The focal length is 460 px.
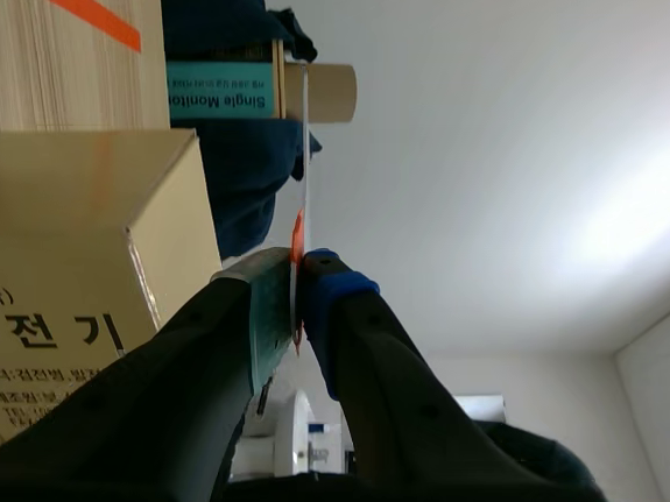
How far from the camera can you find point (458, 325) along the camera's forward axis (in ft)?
7.438

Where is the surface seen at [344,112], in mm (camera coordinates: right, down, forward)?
(13, -196, 645)

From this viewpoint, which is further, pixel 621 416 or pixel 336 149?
pixel 621 416

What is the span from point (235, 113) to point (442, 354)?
7.518ft

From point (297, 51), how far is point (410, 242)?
111.2cm

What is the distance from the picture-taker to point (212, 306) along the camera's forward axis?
9.1cm

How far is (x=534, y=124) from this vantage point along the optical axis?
1192 mm

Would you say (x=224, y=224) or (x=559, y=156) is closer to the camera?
(x=224, y=224)

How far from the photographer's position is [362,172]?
1363 mm

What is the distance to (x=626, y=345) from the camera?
242.7 centimetres

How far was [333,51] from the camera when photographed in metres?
1.030

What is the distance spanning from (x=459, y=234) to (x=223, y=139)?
1210 mm

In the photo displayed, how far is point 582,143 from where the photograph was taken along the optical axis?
1.244 metres

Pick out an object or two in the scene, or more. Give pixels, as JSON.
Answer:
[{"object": "paddle", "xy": [305, 151]}]

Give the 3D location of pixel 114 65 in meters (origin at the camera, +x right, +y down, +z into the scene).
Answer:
(-0.186, -0.157, 0.385)

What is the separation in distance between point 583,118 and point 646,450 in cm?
205.5

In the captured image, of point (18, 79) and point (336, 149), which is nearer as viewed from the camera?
point (18, 79)

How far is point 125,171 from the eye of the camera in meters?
0.202
